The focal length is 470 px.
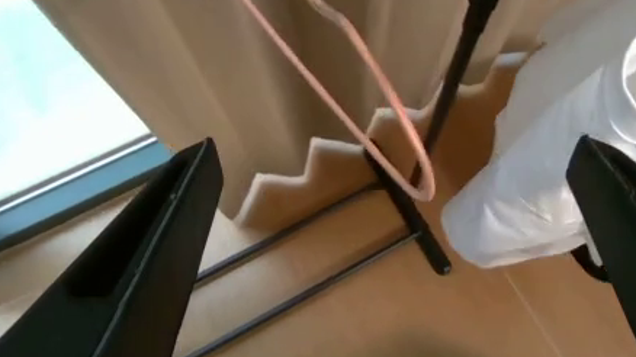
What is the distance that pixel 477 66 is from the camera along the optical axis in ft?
4.195

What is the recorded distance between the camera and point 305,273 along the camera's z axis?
1252 millimetres

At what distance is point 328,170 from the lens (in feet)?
4.397

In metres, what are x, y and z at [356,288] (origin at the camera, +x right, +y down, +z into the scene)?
(0.102, 0.285, 1.241)

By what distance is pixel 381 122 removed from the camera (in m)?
1.352

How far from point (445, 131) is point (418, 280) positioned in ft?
1.438

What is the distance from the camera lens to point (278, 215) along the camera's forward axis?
1300mm

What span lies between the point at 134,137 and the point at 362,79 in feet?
1.975

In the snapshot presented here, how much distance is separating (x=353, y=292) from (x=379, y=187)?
29.2cm

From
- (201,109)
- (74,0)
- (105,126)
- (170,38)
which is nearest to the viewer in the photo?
(74,0)

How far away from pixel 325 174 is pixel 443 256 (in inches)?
15.27

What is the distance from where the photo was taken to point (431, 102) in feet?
4.354

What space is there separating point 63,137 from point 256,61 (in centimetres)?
61.9

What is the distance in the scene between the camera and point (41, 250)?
1.273m

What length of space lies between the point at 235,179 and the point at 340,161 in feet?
1.051

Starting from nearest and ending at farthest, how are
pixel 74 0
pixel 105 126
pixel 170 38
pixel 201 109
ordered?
1. pixel 74 0
2. pixel 170 38
3. pixel 201 109
4. pixel 105 126

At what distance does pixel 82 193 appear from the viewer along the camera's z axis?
1245mm

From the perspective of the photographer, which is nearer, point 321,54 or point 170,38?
point 170,38

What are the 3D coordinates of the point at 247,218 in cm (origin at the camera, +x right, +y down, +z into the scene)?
(-18.4, 10.6, 129.8)

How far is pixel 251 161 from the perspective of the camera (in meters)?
1.204

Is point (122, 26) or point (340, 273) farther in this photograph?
point (340, 273)

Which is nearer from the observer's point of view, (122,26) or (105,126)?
(122,26)

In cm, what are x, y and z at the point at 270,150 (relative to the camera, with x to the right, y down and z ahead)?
(-10.7, -6.6, 113.0)
